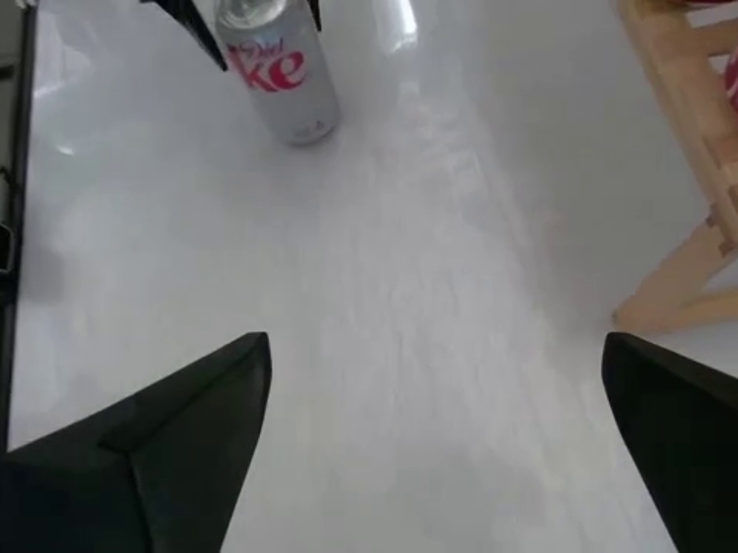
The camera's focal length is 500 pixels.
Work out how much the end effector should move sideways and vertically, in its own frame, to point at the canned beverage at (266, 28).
Move the gripper 9.3 centimeters to the left and 9.2 centimeters up.
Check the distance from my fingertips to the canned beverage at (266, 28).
Distance is 29.2 centimeters.
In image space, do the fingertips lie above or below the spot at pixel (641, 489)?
In the image, the fingertips are above the spot at pixel (641, 489).
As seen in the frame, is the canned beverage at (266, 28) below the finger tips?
No.
